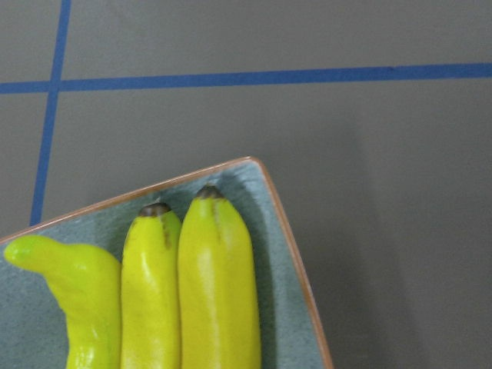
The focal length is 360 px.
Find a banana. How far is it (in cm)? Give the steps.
Pixel: (216, 267)
Opposite edges: (179, 278), (254, 275)
Apparent span = √((254 - 179)² + (278 - 275)²) = 75 px
Actual span ≈ 3.9 cm
Distance from the camera = focal length · actual span / apparent span = 360 · 3.9 / 75 = 18.7 cm
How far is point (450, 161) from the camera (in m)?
0.233
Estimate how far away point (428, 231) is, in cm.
23.1
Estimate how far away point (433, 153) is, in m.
0.236
